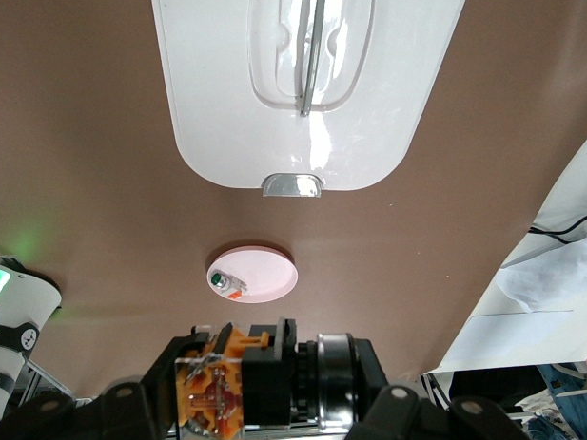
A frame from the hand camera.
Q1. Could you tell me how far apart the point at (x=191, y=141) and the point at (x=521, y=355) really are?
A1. 132.9 cm

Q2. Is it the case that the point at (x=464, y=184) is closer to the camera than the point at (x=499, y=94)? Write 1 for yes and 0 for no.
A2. 0

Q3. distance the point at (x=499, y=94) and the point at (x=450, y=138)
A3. 8.5 cm

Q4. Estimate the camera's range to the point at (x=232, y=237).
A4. 68.2 cm

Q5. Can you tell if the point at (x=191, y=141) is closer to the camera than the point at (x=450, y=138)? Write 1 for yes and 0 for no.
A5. 1

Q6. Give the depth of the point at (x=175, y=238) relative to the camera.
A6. 67.3 cm

